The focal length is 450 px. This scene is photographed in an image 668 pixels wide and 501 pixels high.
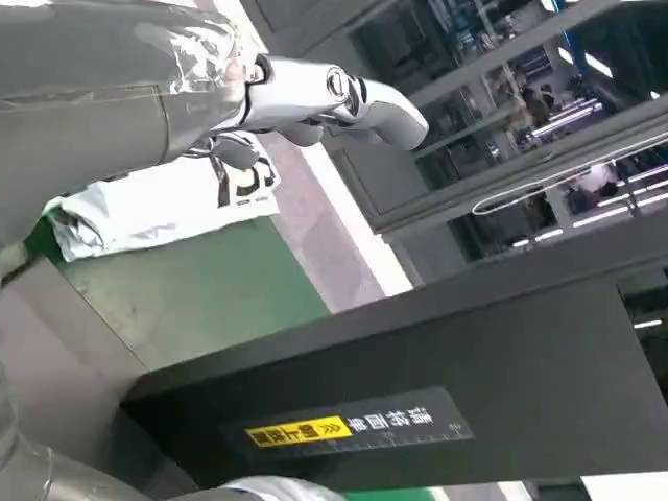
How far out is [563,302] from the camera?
0.234m

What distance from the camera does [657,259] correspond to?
21.1 centimetres

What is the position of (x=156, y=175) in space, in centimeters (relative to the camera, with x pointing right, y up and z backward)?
(-19.8, 8.3, -48.5)

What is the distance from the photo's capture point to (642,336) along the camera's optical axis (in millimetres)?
232

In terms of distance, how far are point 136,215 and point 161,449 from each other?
0.787ft

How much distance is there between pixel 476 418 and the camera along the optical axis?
292 mm

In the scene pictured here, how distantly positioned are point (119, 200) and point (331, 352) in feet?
0.934

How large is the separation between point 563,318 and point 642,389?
0.061 metres

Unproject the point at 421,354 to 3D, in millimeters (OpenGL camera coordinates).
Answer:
(53, -64, -278)

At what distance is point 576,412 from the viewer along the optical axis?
26.7cm

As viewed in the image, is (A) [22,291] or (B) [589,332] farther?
(A) [22,291]

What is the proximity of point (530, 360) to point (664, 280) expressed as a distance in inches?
3.04

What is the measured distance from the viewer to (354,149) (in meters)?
2.766

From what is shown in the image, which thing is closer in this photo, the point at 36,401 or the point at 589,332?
the point at 589,332

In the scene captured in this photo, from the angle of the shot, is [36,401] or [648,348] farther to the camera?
[36,401]

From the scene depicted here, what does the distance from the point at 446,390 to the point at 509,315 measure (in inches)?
2.83

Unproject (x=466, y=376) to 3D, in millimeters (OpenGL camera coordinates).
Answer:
(80, -77, -277)

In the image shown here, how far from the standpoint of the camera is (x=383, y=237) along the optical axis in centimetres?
285.2

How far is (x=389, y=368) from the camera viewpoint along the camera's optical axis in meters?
0.292

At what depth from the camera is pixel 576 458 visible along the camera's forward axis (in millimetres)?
286

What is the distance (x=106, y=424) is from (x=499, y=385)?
0.342 meters
